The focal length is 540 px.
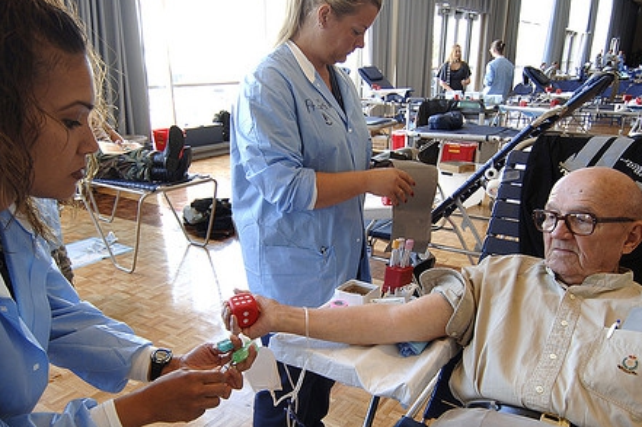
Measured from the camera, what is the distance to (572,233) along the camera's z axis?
1242 millimetres

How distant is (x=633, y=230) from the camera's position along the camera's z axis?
1.26m

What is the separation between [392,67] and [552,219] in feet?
30.2

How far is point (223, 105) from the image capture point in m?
7.96

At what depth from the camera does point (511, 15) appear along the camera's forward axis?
13.7m

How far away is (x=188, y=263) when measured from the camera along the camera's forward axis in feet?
11.8

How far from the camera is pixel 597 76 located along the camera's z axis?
2.12 m

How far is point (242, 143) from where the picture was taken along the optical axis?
138cm

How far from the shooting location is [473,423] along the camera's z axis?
1060 millimetres

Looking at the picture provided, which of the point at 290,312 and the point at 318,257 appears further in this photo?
the point at 318,257

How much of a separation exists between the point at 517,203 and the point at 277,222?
3.44ft

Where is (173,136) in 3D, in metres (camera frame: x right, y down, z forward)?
(-0.94, -0.49, 3.42)

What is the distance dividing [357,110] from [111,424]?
1099mm

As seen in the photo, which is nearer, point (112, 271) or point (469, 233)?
point (112, 271)

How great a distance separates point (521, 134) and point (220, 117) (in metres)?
5.61

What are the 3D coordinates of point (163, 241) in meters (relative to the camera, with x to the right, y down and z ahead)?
(-1.21, 0.21, 4.07)

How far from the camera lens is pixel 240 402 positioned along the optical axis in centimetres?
212

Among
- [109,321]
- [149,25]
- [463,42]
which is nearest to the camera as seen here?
[109,321]

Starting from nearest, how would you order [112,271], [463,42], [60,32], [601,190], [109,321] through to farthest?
[60,32]
[109,321]
[601,190]
[112,271]
[463,42]

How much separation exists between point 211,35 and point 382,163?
6.18 metres

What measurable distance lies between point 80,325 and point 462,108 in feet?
17.2

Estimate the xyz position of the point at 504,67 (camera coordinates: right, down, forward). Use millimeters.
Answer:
(2452, -1944, 7493)

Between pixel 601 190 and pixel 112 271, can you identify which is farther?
pixel 112 271
